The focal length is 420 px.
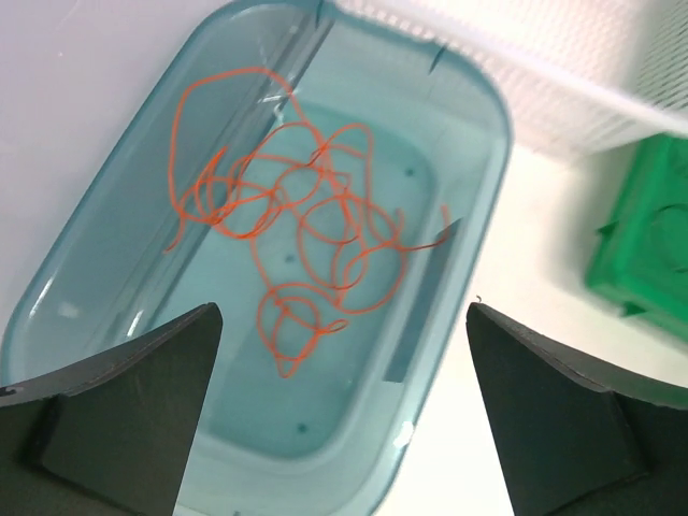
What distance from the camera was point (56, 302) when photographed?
0.875 ft

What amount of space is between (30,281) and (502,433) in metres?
0.281

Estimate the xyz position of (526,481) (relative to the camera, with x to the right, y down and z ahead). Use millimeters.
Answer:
(44, 53, 102)

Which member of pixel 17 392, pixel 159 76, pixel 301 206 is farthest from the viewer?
pixel 301 206

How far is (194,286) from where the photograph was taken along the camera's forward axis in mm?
346

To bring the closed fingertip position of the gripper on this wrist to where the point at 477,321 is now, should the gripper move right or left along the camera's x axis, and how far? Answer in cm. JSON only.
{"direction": "right", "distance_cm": 4.5}

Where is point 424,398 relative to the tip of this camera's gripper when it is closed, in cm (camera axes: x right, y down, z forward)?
(4.9, 6.4, 10.7)

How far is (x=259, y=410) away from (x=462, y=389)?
16.1 centimetres

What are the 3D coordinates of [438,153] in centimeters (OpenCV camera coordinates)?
(8.0, -9.8, 37.1)

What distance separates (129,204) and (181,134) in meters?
0.065

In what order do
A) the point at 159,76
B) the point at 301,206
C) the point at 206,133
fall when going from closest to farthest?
1. the point at 159,76
2. the point at 206,133
3. the point at 301,206

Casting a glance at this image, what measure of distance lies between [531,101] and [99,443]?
354 millimetres

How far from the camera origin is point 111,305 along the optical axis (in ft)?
1.008

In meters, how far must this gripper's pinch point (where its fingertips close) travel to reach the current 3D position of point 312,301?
0.200

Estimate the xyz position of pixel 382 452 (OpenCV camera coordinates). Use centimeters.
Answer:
(2.1, 11.0, 24.7)

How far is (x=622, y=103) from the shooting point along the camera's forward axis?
0.288 m

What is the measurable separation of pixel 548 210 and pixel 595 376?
1.098ft

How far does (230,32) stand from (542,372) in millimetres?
334

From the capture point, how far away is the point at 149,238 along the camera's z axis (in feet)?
1.050

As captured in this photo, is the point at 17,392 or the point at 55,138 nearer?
the point at 17,392

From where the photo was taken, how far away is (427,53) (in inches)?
12.68

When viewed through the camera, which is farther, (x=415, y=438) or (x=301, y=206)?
(x=301, y=206)

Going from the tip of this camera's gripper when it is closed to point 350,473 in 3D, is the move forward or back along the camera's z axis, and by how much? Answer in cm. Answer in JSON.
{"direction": "forward", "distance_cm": 11.0}

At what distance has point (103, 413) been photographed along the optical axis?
0.079 m

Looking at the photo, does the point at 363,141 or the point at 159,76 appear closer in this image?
the point at 159,76

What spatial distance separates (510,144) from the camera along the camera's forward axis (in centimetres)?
30.2

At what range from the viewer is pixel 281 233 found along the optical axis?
36.1cm
